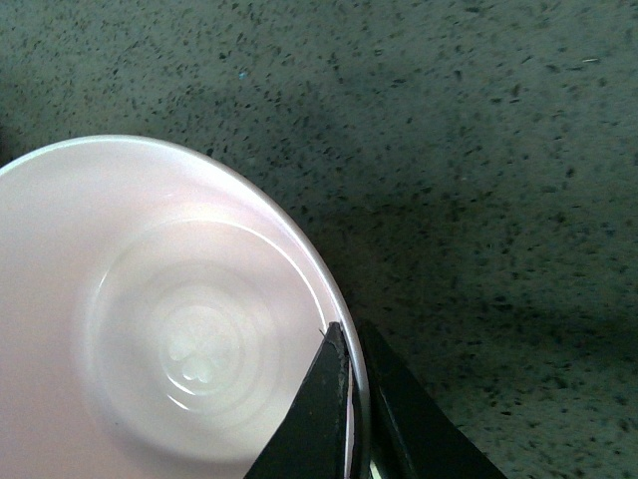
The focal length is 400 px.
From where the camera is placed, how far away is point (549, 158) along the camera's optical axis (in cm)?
11.6

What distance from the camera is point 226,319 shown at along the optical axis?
0.130 metres

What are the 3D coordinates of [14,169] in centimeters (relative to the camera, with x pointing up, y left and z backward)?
(1.9, 7.9, -10.2)

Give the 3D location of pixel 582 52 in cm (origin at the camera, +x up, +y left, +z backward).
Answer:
(5.7, -7.8, -11.7)

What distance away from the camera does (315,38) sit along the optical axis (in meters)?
0.146

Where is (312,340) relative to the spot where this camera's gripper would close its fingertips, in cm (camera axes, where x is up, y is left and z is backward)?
(-0.8, 1.0, -2.5)

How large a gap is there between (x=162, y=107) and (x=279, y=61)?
0.053m

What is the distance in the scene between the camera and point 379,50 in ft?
0.450

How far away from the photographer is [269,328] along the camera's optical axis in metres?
0.127

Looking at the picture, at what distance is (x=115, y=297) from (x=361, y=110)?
0.355 ft

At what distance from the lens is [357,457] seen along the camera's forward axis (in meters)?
0.076

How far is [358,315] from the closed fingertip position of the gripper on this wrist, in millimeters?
26

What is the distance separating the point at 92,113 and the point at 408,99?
0.138 meters

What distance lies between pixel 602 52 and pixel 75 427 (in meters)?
0.204

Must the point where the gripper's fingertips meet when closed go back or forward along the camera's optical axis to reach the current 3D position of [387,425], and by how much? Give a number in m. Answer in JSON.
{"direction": "back", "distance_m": 0.031}

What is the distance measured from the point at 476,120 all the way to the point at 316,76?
0.190ft

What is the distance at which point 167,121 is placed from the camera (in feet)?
0.527

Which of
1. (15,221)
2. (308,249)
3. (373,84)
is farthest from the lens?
(373,84)

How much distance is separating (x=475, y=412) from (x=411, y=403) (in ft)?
0.180

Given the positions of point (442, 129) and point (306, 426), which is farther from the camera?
point (442, 129)

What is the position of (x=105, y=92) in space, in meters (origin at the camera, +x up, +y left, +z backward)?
(0.067, 0.095, -0.174)

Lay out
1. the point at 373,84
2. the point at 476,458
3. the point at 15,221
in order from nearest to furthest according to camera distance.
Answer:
the point at 476,458, the point at 15,221, the point at 373,84

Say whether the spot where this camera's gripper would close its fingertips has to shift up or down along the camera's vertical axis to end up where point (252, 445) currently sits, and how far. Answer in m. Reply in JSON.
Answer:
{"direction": "down", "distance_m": 0.042}

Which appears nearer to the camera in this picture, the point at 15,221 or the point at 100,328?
the point at 15,221

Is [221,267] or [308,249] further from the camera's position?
[221,267]

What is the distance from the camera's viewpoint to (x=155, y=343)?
5.38 inches

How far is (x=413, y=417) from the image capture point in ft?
0.221
